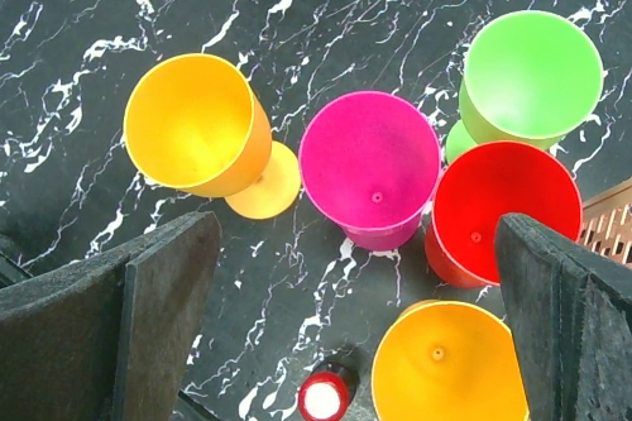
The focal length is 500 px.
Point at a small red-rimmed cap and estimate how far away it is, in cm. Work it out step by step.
Pixel: (311, 415)
Endpoints: (298, 399), (349, 399)
Apparent span = 349 - 298 = 51 px
True span ≈ 3.5 cm
Distance from the camera = focal length × true span / apparent span = 500 × 3.5 / 51 = 34.3 cm
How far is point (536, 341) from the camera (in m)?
0.116
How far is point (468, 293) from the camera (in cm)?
42.4
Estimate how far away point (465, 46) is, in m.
0.482
